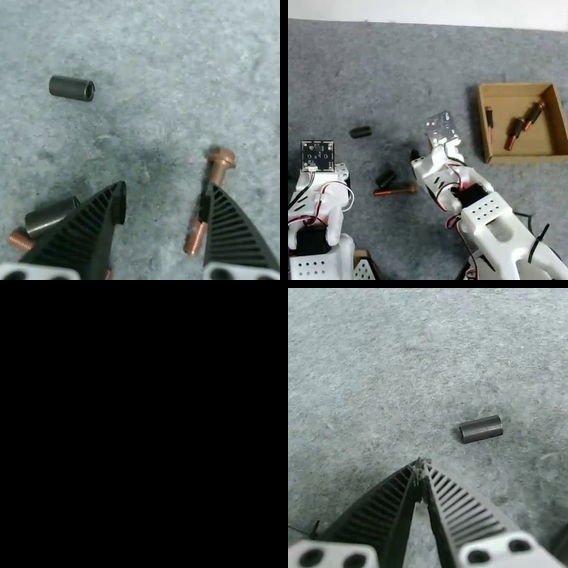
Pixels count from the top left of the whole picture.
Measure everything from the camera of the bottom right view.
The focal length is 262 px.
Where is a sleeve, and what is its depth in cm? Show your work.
Pixel: (481, 428)
Edge pixels: (461, 433), (502, 424)
Span in the image = √((502 − 461)² + (433 − 424)²) = 42 px
Real span ≈ 3.5 cm
Depth = focal length × real span / span in the image = 262 × 3.5 / 42 = 21.8 cm
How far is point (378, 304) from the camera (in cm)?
36.5
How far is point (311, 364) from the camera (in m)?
0.311
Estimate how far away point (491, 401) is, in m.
0.248
